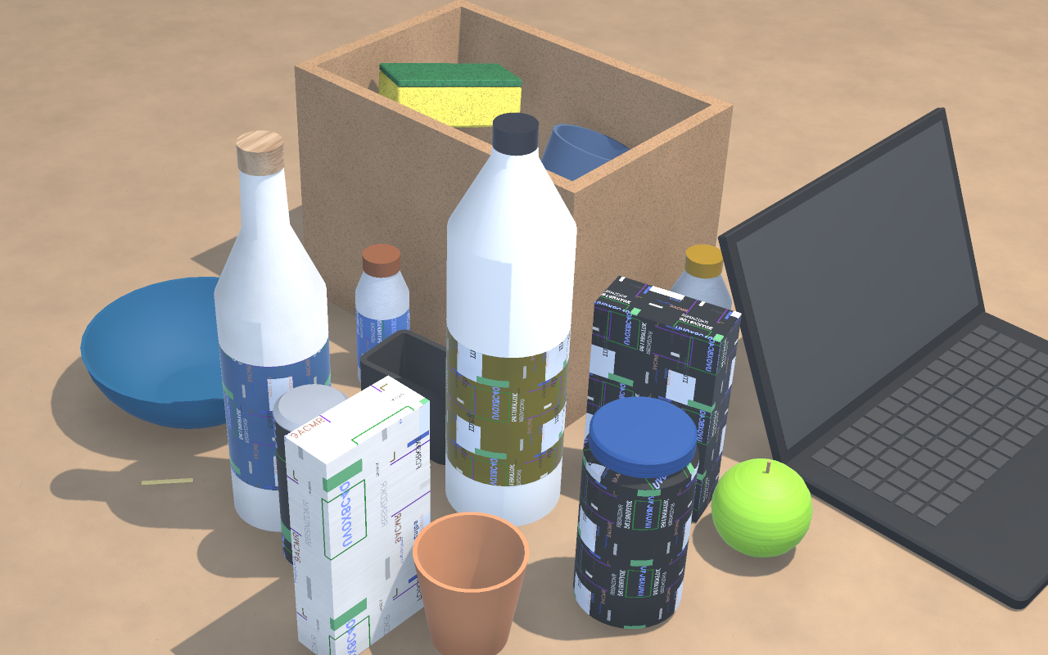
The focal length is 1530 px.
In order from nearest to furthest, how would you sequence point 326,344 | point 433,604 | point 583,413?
point 433,604
point 326,344
point 583,413

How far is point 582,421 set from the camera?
1238mm

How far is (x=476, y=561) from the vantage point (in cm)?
104.3

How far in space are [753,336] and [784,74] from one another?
72.0 centimetres

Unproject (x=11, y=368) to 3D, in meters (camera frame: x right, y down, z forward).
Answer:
(-0.425, 0.034, 1.269)

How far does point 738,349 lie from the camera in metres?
1.329

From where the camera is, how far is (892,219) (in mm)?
1268

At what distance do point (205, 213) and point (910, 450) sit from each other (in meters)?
0.707

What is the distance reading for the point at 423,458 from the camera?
3.229 feet

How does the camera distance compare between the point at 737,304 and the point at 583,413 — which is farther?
the point at 583,413

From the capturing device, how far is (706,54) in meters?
1.828

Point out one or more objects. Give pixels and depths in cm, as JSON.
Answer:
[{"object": "jar", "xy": [634, 512], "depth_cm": 98.2}, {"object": "laptop", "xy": [898, 363], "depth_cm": 128.1}]

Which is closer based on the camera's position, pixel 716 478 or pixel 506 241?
pixel 506 241

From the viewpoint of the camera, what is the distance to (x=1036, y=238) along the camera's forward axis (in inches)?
59.08

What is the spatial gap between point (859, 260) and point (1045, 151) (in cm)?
52.7

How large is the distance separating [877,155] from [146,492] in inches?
25.17

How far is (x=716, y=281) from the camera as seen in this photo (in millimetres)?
1195

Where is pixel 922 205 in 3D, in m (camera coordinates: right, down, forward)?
(0.338, -0.103, 1.297)
